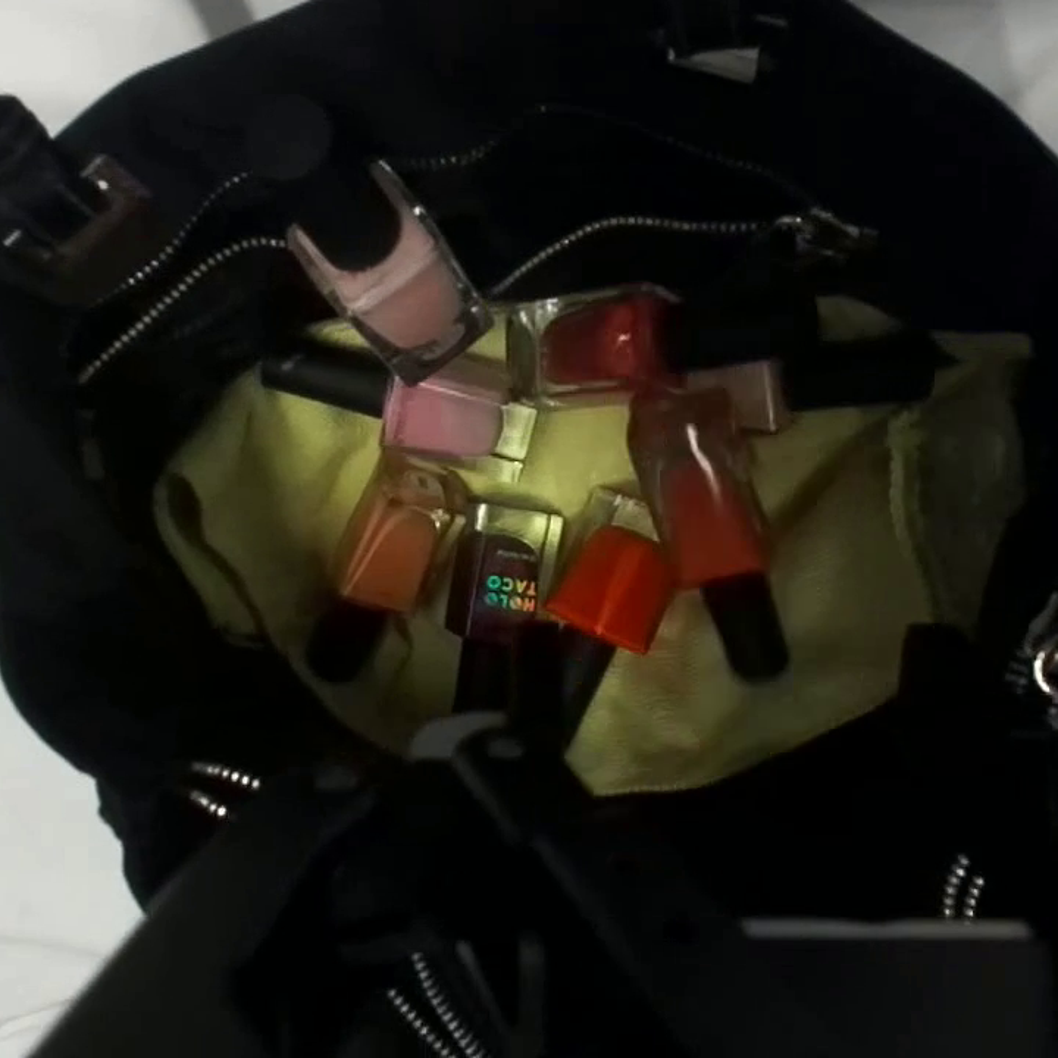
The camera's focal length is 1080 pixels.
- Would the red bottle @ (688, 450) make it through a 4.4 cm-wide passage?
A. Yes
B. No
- A
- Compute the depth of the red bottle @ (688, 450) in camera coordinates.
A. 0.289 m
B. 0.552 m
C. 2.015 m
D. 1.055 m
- A
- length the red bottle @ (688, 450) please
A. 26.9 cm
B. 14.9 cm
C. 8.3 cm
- C
